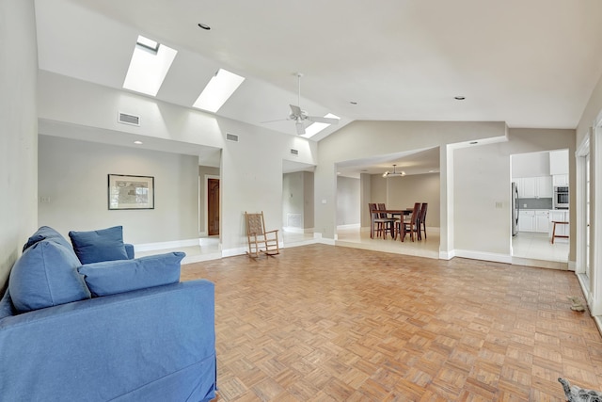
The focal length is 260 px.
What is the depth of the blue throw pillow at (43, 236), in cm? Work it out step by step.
Edges: (22, 250), (73, 250)
True size ~ 38.4 cm
Size in the image = 73 - 22 = 51 px
Distance = focal length * true size / size in the image = 260 * 38.4 / 51 = 195.8 cm
